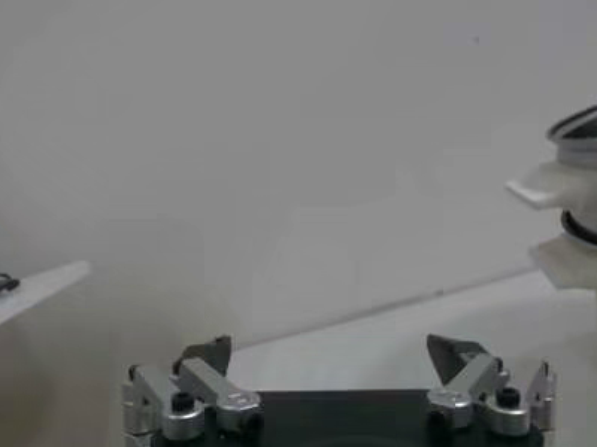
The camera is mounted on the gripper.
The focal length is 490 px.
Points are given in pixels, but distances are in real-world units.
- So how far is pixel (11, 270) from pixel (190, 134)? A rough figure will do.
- 37 cm
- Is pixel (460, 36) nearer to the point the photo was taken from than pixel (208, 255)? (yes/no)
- Yes
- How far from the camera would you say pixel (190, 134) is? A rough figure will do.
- 70 cm
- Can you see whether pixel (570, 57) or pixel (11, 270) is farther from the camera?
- Pixel (11, 270)
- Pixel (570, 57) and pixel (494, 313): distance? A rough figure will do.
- 34 cm
